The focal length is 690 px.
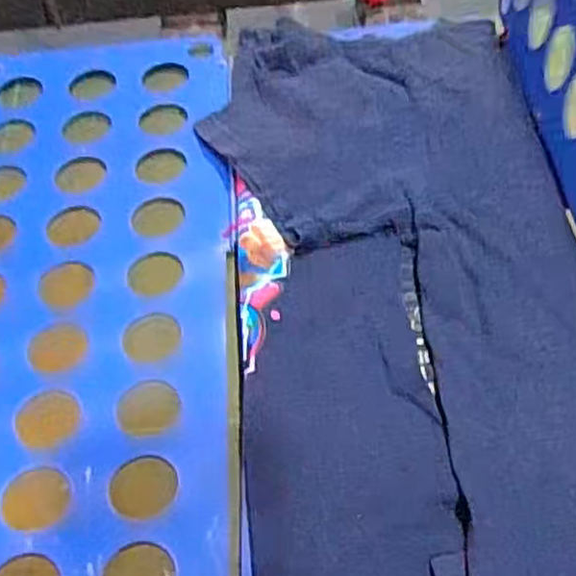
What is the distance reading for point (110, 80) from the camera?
0.636m

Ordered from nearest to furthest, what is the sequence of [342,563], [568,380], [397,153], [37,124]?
[342,563], [568,380], [397,153], [37,124]

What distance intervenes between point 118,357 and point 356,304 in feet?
0.520

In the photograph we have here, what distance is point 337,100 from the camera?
57.1 centimetres

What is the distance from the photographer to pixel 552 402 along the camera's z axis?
380 mm

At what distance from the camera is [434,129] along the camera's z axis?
1.752ft

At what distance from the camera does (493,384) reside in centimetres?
39.5

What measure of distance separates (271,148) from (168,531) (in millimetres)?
296

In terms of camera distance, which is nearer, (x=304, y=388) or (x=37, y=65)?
(x=304, y=388)

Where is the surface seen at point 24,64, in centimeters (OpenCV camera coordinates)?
(-22.6, -18.8, 66.2)

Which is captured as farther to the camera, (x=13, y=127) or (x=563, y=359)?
(x=13, y=127)

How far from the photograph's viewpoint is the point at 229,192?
0.528 m

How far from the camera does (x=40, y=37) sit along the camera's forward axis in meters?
0.723

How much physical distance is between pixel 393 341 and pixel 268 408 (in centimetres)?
8.9

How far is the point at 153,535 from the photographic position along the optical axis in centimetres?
38.0

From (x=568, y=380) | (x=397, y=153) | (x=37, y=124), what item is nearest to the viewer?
(x=568, y=380)

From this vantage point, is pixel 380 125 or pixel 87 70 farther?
pixel 87 70

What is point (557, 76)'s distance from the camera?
503 millimetres

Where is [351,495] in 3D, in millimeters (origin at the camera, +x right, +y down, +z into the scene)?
(35, 114, 366)

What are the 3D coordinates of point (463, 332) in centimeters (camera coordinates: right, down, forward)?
(11.0, 2.8, 42.3)

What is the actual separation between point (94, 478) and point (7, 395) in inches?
3.47

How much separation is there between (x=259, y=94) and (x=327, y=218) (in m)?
0.157

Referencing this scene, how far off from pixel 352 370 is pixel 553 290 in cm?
13.8
